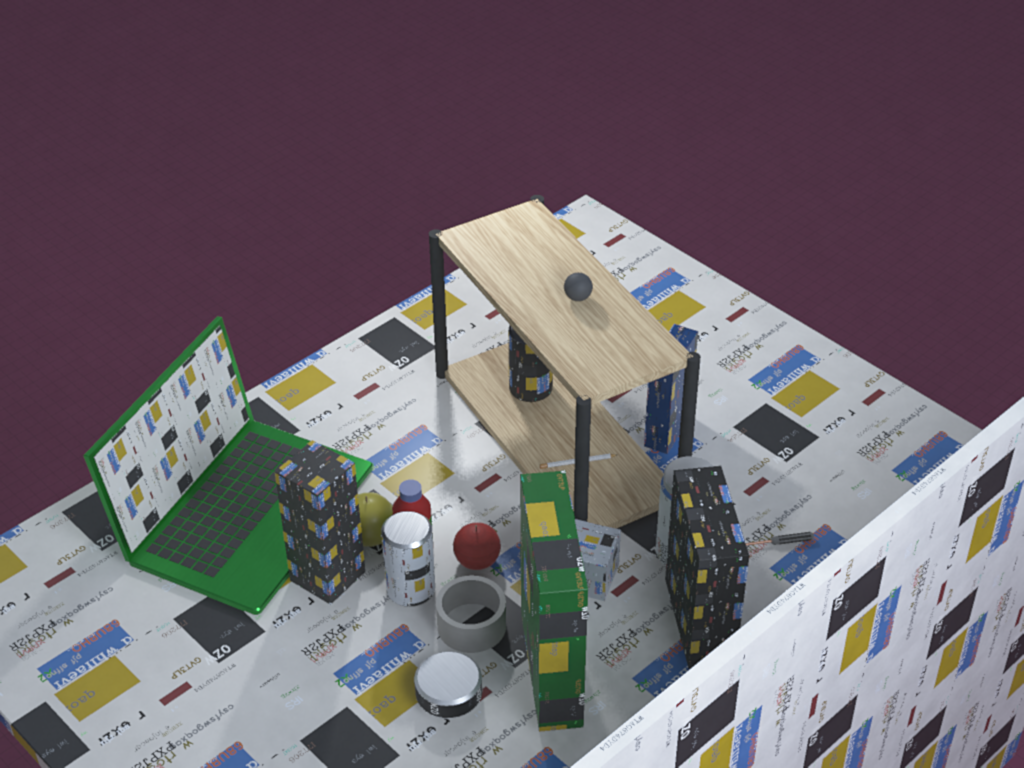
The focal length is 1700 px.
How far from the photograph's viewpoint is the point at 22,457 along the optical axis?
3389mm

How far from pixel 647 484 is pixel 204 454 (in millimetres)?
634

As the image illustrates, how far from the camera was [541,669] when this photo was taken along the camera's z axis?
204.0 centimetres

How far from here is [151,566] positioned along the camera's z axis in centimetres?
231.7

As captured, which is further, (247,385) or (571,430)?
(247,385)

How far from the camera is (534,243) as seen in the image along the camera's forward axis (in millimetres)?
2420

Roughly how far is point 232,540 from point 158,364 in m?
1.320

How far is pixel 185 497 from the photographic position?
7.918ft

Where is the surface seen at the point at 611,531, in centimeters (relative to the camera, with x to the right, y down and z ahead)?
(13.3, 19.7, 227.9)

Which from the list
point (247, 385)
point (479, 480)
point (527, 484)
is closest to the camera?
point (527, 484)

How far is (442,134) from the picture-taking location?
4227 millimetres

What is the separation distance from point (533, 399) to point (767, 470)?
1.186 feet

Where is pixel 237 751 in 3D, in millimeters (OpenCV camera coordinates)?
(-339, 454, 2105)

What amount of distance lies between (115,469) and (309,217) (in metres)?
1.786

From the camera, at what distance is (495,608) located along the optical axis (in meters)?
2.260

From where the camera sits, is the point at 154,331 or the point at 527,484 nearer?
the point at 527,484

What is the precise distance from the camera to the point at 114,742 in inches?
83.33

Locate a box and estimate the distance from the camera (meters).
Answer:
[321, 521], 2.171 meters
